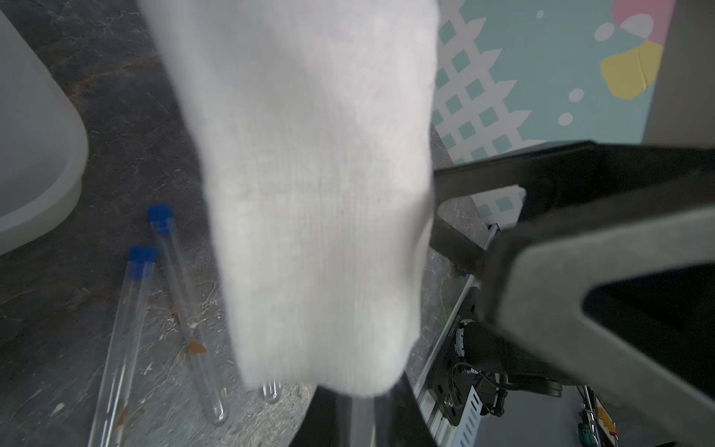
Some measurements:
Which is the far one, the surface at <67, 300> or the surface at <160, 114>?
the surface at <160, 114>
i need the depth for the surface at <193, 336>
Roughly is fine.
7 in
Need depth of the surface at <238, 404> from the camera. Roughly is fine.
8 in
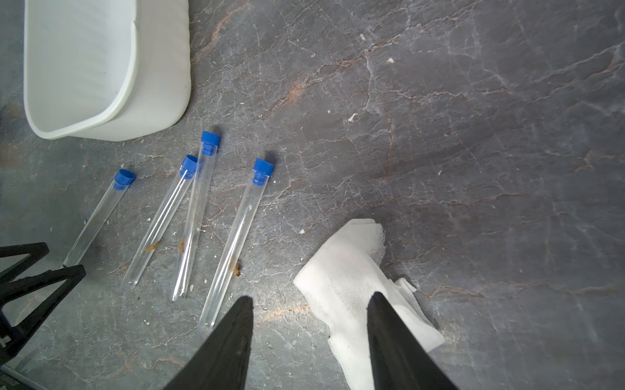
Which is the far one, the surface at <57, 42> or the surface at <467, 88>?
the surface at <57, 42>
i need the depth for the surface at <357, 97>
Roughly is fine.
7 in
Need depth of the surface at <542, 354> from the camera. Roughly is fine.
5 in
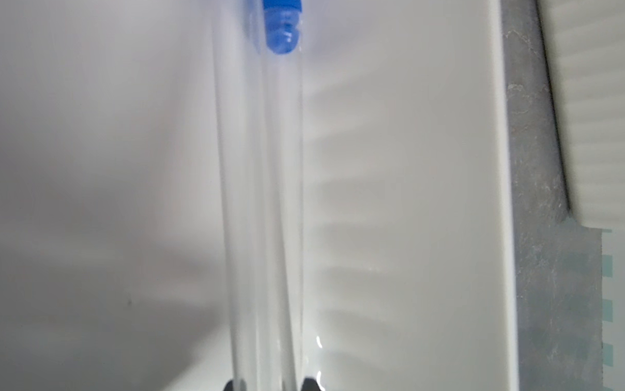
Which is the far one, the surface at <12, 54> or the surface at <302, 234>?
the surface at <302, 234>
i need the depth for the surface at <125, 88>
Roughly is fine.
3 in
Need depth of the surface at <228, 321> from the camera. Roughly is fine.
4 in
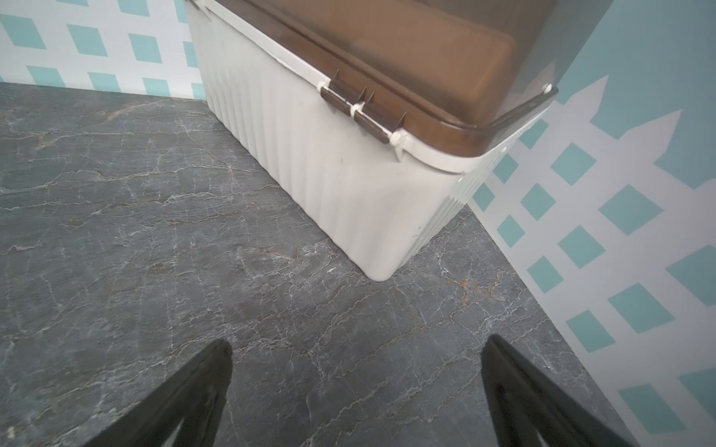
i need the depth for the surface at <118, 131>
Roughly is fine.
11 in
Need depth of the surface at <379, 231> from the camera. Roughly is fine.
7 in
